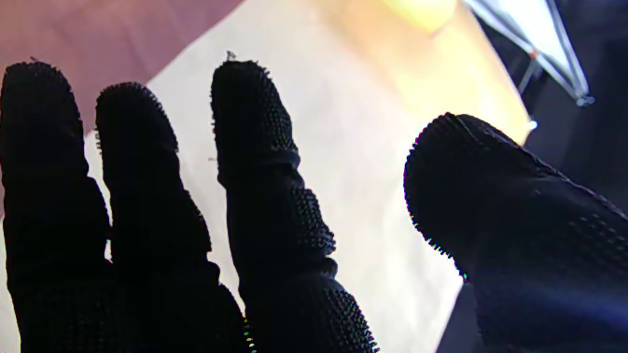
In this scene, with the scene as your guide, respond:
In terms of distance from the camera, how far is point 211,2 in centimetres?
85.8

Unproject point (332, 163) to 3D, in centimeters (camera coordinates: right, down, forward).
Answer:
(3.1, -2.7, 102.2)

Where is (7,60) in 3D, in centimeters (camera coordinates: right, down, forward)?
(-43.9, -16.4, 65.7)

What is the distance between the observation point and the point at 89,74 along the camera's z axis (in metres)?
0.734

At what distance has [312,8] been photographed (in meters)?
0.999

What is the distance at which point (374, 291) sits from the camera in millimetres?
1068

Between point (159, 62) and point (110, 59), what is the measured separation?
82 millimetres

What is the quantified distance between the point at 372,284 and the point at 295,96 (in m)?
0.398

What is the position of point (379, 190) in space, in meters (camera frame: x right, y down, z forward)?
(0.125, 0.026, 1.093)

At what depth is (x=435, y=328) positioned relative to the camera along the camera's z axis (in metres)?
1.170

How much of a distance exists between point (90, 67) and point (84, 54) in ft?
0.073

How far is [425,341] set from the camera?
1.152 meters

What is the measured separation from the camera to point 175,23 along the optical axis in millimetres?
819

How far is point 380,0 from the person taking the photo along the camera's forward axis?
3.675 ft

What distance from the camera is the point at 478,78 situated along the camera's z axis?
52.27 inches
